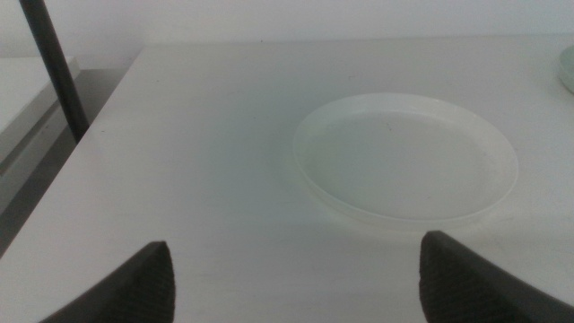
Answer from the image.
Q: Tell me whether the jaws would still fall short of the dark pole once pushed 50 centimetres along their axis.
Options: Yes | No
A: No
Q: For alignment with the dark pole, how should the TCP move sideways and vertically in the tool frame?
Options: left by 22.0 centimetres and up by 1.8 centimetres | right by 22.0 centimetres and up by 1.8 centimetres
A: left by 22.0 centimetres and up by 1.8 centimetres
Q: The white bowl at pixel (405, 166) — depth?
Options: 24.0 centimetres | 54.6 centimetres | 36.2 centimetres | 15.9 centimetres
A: 36.2 centimetres
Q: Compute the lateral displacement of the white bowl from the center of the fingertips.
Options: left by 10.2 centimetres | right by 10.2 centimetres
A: right by 10.2 centimetres
